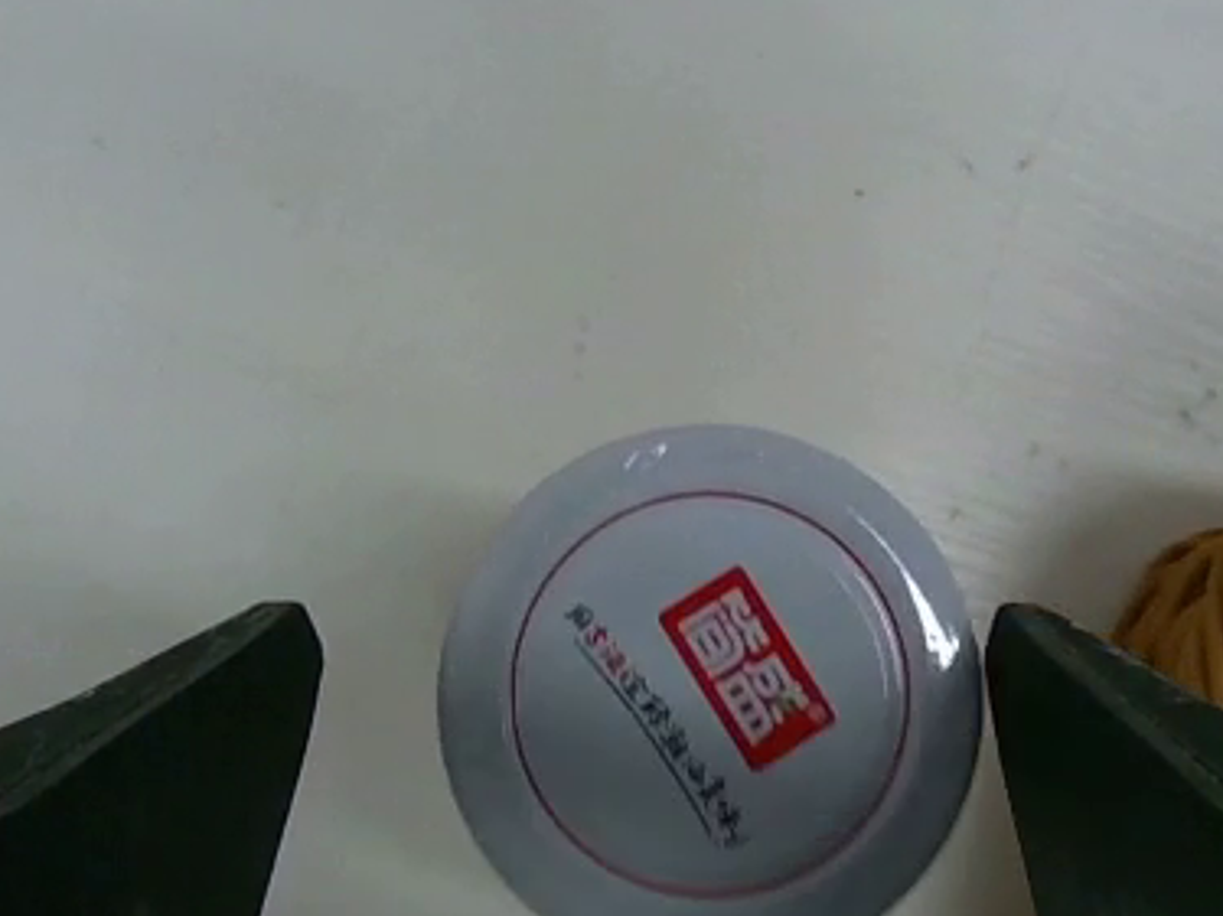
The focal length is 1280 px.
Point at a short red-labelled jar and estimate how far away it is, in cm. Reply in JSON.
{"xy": [712, 695], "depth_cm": 13.9}
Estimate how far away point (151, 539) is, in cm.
23.1
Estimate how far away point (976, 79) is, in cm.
25.3
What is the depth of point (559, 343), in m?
0.24
